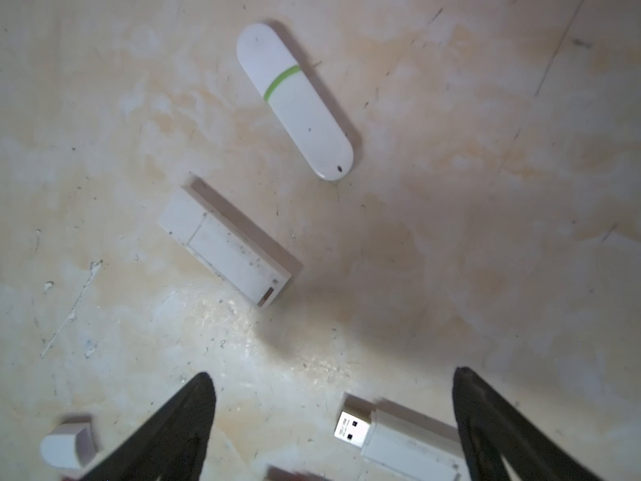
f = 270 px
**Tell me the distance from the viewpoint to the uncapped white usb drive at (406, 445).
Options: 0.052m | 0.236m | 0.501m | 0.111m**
0.111m

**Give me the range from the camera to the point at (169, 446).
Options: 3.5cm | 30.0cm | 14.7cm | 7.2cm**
7.2cm

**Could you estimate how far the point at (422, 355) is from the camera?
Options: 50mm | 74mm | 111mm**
111mm

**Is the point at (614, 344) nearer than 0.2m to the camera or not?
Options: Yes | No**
Yes

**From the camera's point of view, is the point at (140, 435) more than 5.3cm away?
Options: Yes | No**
Yes

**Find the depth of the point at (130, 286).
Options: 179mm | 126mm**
126mm

